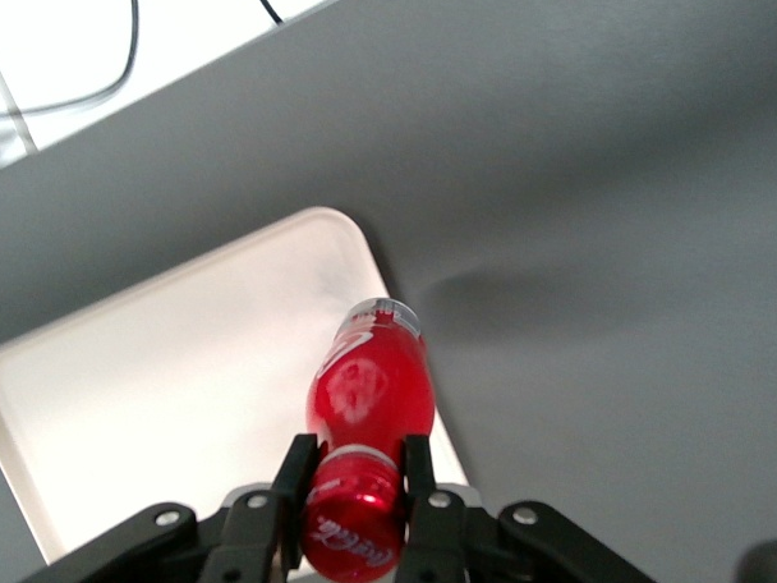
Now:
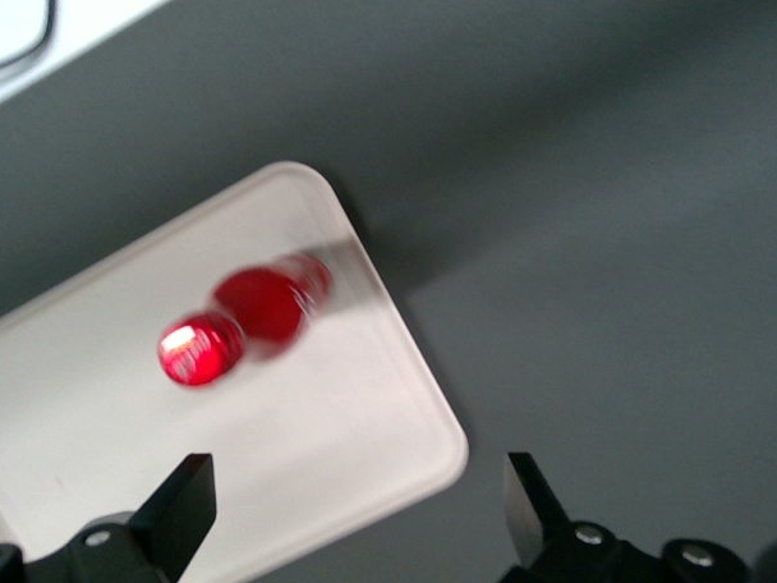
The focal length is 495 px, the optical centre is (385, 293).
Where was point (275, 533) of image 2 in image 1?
hidden
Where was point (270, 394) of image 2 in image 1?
[287, 418]
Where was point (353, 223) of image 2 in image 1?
[380, 268]
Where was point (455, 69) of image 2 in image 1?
[492, 135]
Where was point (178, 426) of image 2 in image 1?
[201, 435]
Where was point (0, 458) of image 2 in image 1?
[46, 441]
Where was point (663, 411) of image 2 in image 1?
[667, 486]
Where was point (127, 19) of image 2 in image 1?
[196, 65]
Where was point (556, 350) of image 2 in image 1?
[564, 413]
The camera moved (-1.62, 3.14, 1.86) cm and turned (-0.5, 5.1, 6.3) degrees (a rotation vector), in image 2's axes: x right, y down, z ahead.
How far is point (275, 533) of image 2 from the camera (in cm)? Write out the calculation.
In image 1: hidden, so can't triangulate
Estimated depth: about 38.4 cm
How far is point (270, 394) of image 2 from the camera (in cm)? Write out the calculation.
In image 1: (287, 418)
Lens distortion: small
Corrected for the turn = (287, 418) rotated by (0.5, -5.1, -6.3) degrees = (255, 429)
Disparity in y = 429 - 394 = 35 px
Pixels from centre = 429 - 293 = 136 px
Depth = (focal length * move down - pixels from centre * move ahead) / disparity = (495 * 3.14 - 136 * 1.86) / 35 = (1554.3 - 252.96) / 35 = 1301.34 / 35 = 37.2 cm
